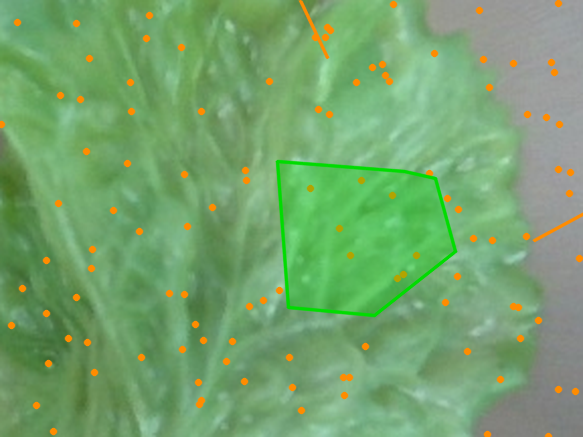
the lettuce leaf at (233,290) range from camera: 13.0 cm
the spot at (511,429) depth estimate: 16.3 cm
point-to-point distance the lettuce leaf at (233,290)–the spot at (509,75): 6.0 cm
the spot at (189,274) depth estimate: 12.8 cm
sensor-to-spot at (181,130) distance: 12.9 cm
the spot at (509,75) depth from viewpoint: 14.2 cm
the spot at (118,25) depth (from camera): 12.9 cm
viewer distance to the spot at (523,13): 13.9 cm
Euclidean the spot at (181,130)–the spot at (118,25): 2.0 cm
